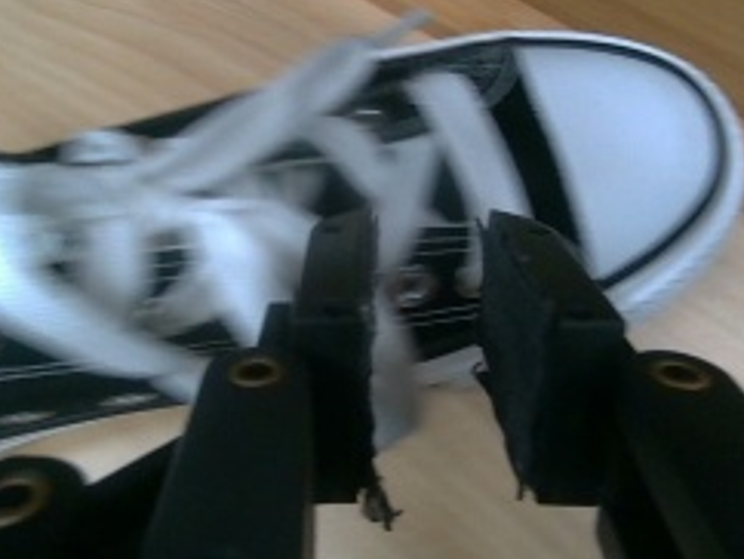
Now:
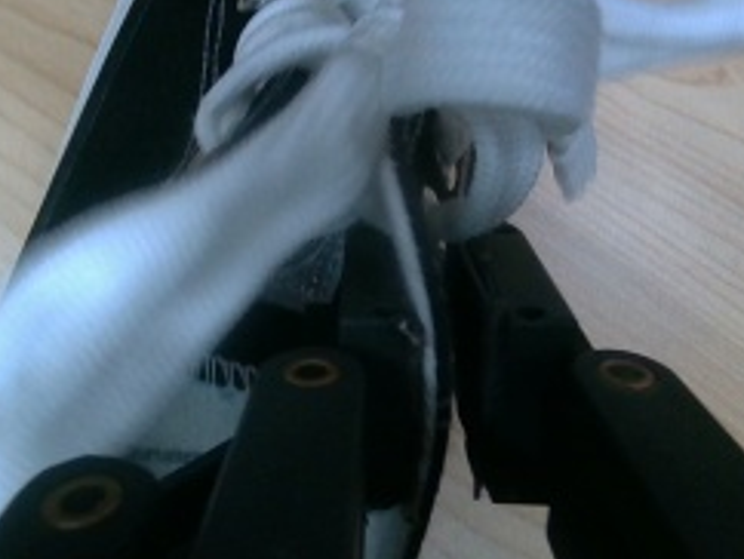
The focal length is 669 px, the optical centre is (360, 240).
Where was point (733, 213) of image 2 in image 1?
out of view
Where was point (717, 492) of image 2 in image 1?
on the gripper
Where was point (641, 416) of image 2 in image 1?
on the gripper
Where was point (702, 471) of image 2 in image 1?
on the gripper
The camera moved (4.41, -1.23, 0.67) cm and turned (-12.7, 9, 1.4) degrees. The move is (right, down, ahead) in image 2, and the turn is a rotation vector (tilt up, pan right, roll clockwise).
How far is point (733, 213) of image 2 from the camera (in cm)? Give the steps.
In image 1: out of view, so can't triangulate
Depth by eye ≈ 19.6 cm
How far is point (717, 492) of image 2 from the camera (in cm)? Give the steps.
In image 1: it moves with the camera, so can't triangulate
Depth by eye ≈ 5.6 cm
